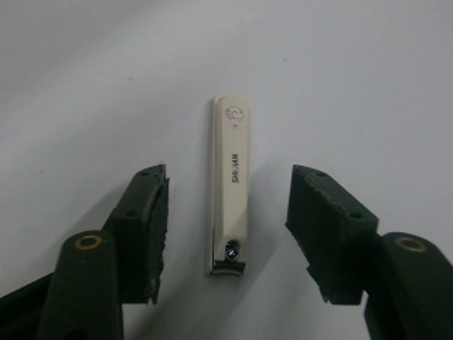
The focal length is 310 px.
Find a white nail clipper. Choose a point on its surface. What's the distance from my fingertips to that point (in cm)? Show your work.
Where the fingertips would meet: at (228, 190), depth: about 11.4 cm
White nail clipper: at (228, 255), depth: about 9.9 cm
Ahead = object depth - fingertip depth = 9.9 - 11.4 = -1.5 cm
Right of the fingertips: about -0.1 cm
Down from the fingertips: about 2.0 cm
Straight-line distance = sqrt(ahead^2 + right^2 + down^2) = sqrt((-1.5)^2 + (-0.1)^2 + 2.0^2) = 2.5 cm
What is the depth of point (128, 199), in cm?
7.7
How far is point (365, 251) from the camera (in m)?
0.069
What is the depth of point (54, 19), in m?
0.138
